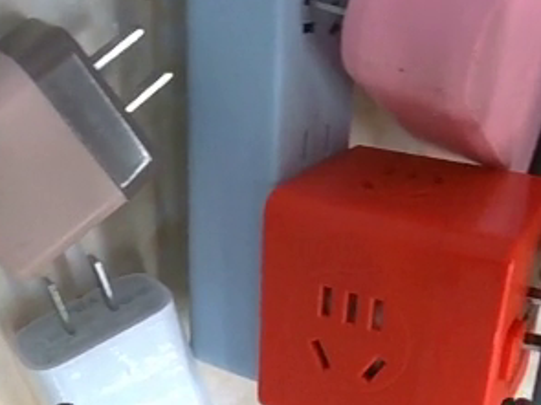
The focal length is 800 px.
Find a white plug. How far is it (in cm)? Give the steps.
Position in the image: (105, 352)
Opposite edges: (46, 400), (181, 329)
Size in the image = sqrt((181 - 46)^2 + (400 - 329)^2) = 153 px
Physical size ≈ 3.9 cm
Distance from the camera = focal length * physical size / size in the image = 800 * 3.9 / 153 = 20.4 cm
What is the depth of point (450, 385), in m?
0.179
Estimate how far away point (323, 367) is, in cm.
19.2
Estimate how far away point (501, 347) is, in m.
0.175
